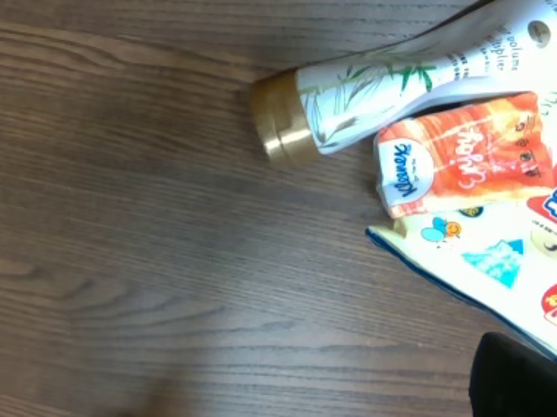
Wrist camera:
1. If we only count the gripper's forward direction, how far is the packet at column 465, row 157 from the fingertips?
146 mm along the approach axis.
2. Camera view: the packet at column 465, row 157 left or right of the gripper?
Looks like right.
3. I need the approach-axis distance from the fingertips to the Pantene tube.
138 mm along the approach axis.
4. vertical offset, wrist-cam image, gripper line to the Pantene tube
Go 41 mm up.
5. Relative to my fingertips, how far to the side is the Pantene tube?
138 mm right.
